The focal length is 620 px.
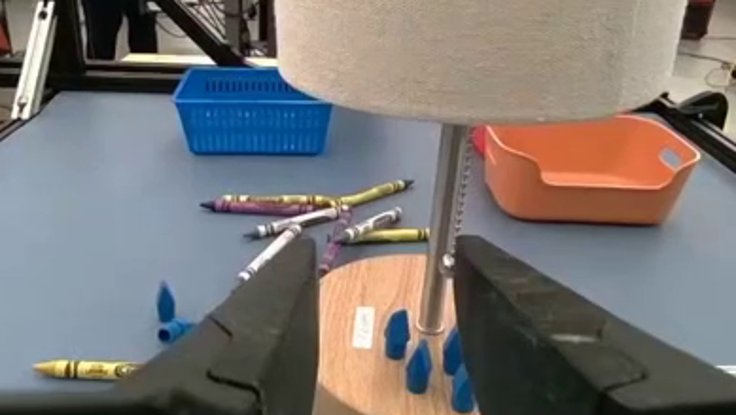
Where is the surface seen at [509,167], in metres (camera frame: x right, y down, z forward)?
(0.107, -0.031, 0.485)

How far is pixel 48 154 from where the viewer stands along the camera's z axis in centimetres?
55.6

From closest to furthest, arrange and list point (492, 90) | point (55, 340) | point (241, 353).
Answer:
point (241, 353)
point (492, 90)
point (55, 340)

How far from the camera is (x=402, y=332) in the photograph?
0.30 m

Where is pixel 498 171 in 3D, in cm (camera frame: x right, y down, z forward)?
(10.2, -2.9, 50.3)

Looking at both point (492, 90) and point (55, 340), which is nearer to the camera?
point (492, 90)

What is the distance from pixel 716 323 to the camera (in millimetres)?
396

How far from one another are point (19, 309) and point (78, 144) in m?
0.26

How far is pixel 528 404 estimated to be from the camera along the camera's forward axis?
0.267 ft

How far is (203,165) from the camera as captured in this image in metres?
0.55

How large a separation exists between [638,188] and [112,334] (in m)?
0.38

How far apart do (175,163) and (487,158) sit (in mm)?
275

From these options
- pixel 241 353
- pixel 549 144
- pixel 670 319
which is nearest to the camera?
pixel 241 353

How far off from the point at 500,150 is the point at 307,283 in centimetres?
42.1

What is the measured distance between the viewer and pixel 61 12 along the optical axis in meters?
0.69

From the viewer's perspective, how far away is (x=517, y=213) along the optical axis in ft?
1.63

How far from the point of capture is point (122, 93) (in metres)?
0.72

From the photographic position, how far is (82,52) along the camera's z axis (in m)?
0.72

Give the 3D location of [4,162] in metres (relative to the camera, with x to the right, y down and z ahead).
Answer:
(-0.329, -0.041, 0.539)

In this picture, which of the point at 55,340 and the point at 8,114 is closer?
the point at 55,340

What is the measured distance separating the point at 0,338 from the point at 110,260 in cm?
8.8

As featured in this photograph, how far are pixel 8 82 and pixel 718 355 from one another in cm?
78.2
